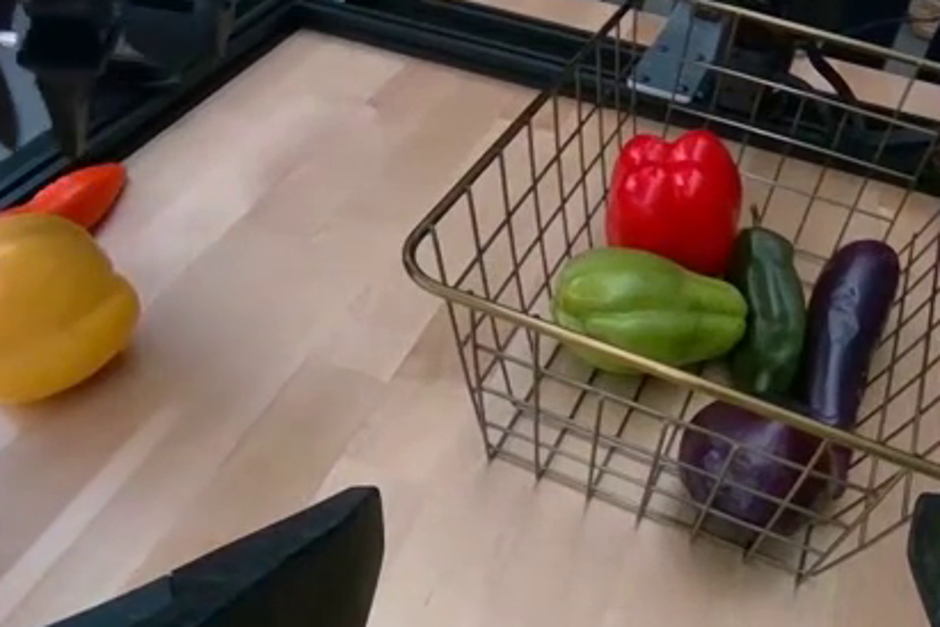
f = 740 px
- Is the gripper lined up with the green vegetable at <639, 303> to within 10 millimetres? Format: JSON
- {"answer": false}
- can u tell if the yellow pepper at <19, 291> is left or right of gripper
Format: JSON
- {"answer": "left"}
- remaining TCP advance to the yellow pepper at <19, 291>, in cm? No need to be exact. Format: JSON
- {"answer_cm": 21}
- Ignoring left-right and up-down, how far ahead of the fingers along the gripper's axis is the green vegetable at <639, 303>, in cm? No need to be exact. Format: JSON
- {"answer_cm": 25}
